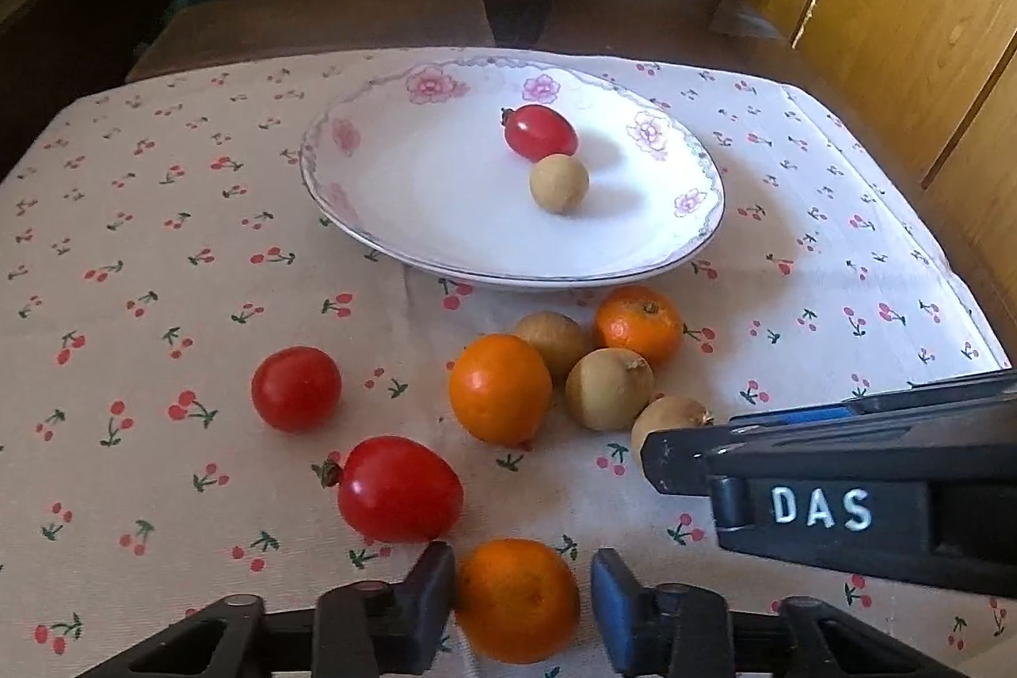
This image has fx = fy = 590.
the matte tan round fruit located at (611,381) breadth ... 0.028 m
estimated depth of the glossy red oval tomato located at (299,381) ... 0.170 m
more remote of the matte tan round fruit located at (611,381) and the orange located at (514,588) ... the matte tan round fruit
